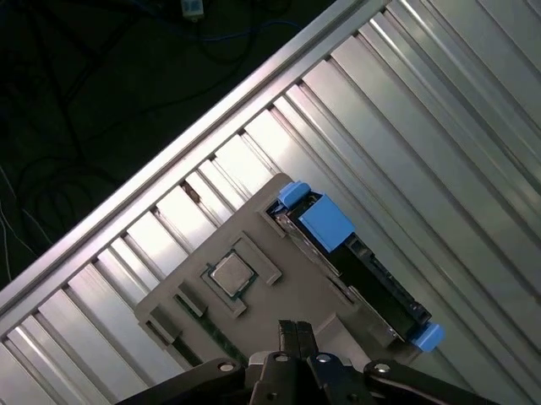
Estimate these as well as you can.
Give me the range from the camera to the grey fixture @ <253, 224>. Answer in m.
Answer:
Close to 0.336 meters.
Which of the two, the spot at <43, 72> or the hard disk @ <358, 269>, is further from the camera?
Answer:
The spot at <43, 72> lies farther out.
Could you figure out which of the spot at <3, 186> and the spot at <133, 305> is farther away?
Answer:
The farther one is the spot at <3, 186>.
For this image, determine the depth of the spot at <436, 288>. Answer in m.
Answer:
The spot at <436, 288> sits about 0.348 meters away.
